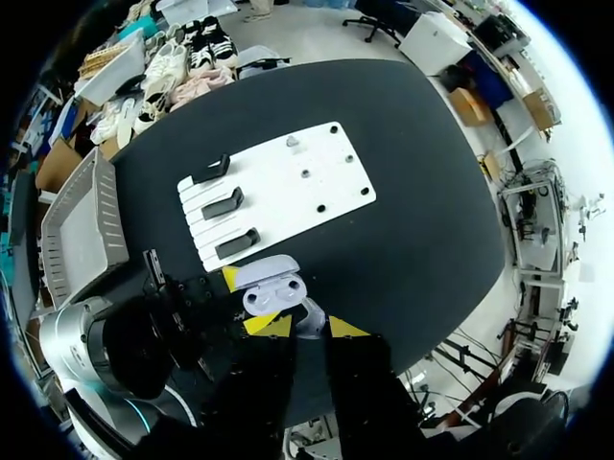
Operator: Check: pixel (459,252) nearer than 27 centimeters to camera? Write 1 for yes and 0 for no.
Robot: 0
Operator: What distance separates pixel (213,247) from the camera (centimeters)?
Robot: Estimated at 28 centimeters.
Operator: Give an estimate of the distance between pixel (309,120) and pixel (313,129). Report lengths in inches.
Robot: It's about 1 inch.
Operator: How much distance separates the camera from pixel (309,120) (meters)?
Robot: Roughly 0.32 meters from the viewpoint.
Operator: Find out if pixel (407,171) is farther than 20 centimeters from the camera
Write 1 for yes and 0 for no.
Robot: 1
